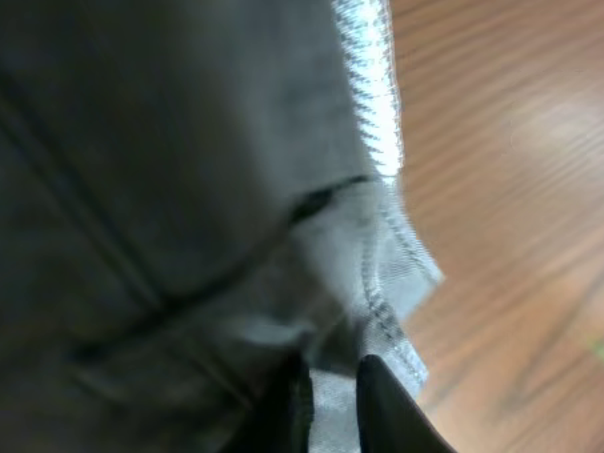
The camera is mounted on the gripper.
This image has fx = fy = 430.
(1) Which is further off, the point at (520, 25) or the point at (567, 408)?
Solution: point at (567, 408)
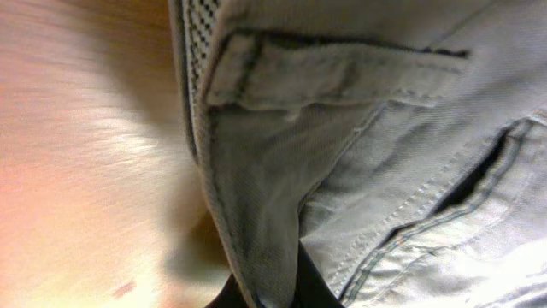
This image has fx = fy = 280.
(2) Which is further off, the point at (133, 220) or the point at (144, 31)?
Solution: point at (133, 220)
